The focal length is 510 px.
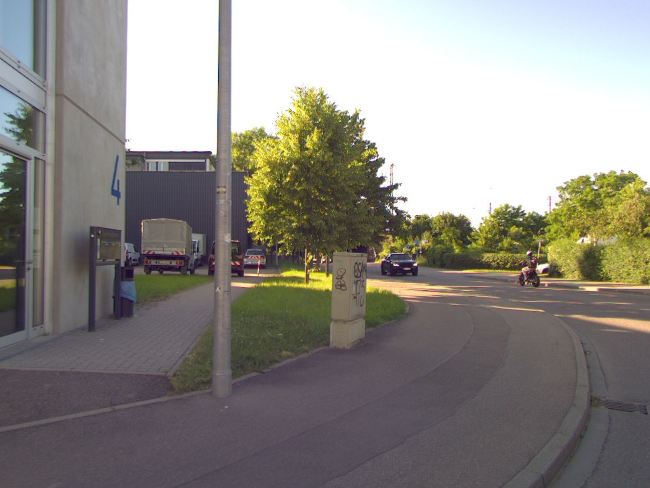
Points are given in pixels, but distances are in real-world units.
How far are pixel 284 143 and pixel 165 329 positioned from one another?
1098 centimetres

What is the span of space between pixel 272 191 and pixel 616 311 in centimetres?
1138

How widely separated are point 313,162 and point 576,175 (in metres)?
76.0

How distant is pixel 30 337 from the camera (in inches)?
259

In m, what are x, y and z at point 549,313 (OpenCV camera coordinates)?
(5.32, 1.62, 12.97)

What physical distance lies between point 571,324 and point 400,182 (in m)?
14.7

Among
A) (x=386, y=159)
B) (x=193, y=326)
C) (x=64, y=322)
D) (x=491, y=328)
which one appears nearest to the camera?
(x=64, y=322)

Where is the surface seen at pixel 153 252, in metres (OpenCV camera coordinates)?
(-8.13, 0.37, 23.37)

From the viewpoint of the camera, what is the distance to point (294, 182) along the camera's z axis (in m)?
18.4

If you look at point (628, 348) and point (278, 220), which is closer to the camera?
point (628, 348)

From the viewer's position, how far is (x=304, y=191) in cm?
1817

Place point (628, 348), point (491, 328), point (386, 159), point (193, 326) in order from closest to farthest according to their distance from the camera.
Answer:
point (193, 326)
point (628, 348)
point (491, 328)
point (386, 159)

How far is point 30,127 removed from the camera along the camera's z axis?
23.2ft

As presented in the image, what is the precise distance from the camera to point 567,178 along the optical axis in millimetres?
84439

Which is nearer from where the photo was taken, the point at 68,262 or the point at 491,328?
the point at 68,262

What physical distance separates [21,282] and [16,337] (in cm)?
71

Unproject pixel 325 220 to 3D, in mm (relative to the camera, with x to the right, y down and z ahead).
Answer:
(-53, -806, 18388)

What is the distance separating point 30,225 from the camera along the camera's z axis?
6985mm

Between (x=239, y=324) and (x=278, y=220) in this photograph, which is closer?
(x=239, y=324)

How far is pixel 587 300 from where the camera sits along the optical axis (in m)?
17.5

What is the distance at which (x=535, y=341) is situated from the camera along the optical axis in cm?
874

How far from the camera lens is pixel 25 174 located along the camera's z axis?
6.48 meters

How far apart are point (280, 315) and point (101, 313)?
11.1 feet
